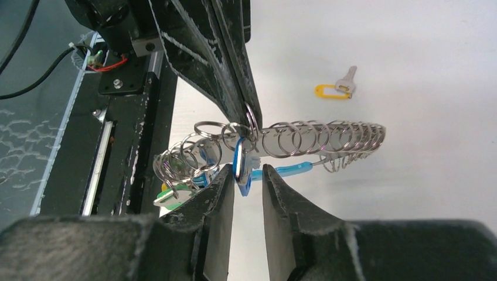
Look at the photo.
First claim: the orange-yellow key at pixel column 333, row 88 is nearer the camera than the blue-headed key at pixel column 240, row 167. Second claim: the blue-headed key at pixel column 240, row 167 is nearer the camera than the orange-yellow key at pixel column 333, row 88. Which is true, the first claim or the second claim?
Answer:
the second claim
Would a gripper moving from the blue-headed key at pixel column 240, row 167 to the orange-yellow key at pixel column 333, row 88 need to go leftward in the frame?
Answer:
no
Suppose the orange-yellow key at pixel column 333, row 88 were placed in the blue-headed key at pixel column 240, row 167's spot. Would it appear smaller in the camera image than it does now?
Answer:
no
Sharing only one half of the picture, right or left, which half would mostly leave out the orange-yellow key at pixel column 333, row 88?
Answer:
left
